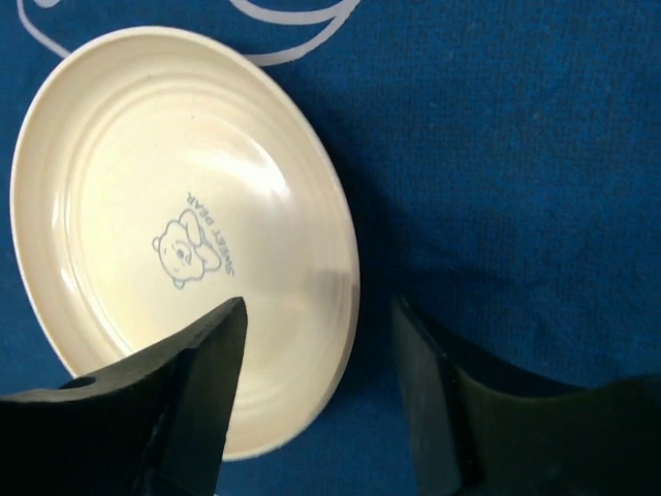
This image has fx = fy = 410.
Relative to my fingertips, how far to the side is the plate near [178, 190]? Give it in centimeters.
7.0 centimetres left

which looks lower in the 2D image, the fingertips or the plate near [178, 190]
the fingertips

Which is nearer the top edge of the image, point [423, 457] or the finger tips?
the finger tips

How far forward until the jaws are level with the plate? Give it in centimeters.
7.0 centimetres

